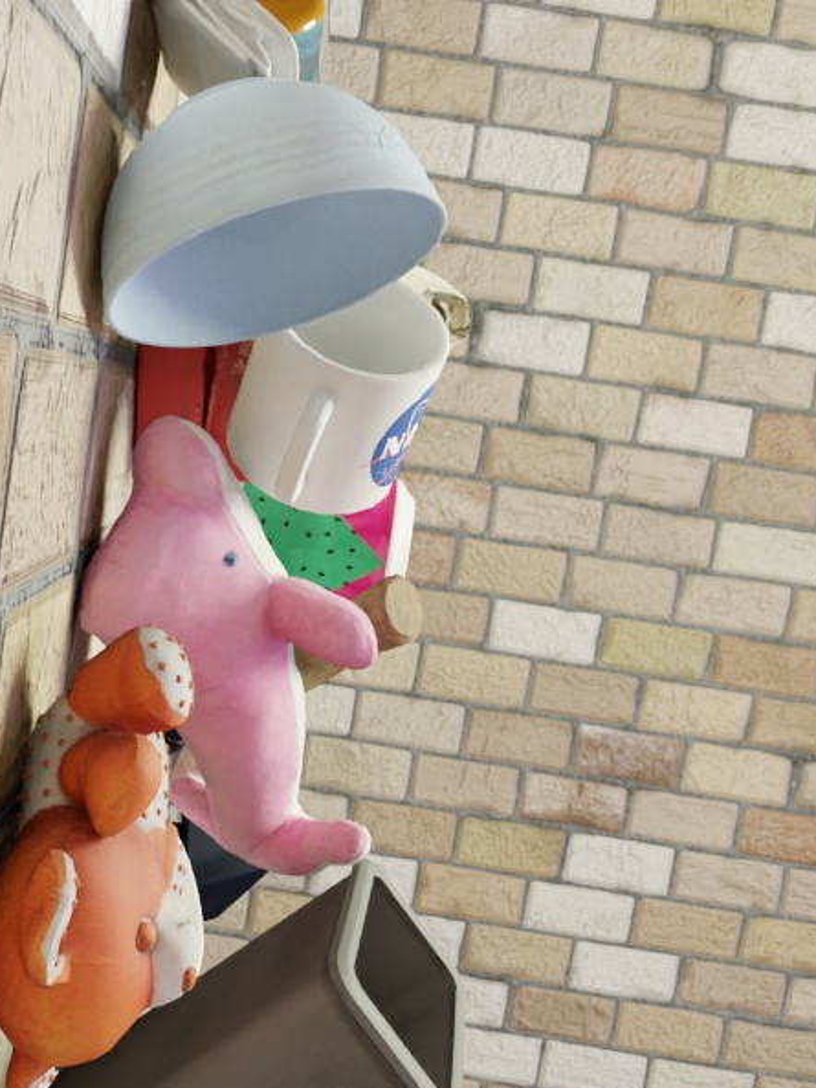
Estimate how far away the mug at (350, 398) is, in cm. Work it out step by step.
Opposite edges: (399, 281), (302, 510)
Physical size across the view ≈ 12.4 cm
Size in pixels = √((399 - 302)² + (510 - 281)²) = 249 px
Focal length ≈ 1680 px
Distance from the camera = focal length · physical size / size in pixels = 1680 · 12.4 / 249 = 83.7 cm
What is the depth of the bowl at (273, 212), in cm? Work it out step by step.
Opposite edges: (105, 214), (447, 214)
Physical size across the view ≈ 14.7 cm
Size in pixels = 447 - 105 = 342 px
Distance from the camera = focal length · physical size / size in pixels = 1680 · 14.7 / 342 = 72.2 cm
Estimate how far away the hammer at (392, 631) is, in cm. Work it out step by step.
Opposite edges: (177, 775), (418, 593)
Physical size across the view ≈ 17.5 cm
Size in pixels = √((418 - 177)² + (775 - 593)²) = 302 px
Distance from the camera = focal length · physical size / size in pixels = 1680 · 17.5 / 302 = 97.4 cm
